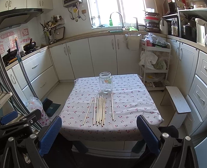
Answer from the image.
What distance separates the table seen at 136,98 from the camera?
Answer: 50.5 centimetres or so.
Compute the depth of pixel 64,19 in camera coordinates.
Answer: Somewhere near 146.7 centimetres.
What's the 3D distance the table seen at 136,98 to the white cart seen at 154,62?
Answer: It comes to 66.5 centimetres.
Of the white stool seen at 178,101 and the white cart seen at 154,62, which is a longer way from the camera?
Answer: That would be the white cart.
Need depth of pixel 127,156 from the camera.
Answer: 54.2 centimetres, roughly.
I want to know how far pixel 97,143 is from the camera.
Answer: It's 67.7 centimetres away.
Give the depth of pixel 112,83 relative to the camera.
Answer: 57.7 centimetres or so.
What distance separates pixel 76,137 from the camera?
Answer: Depth: 38.0 centimetres.
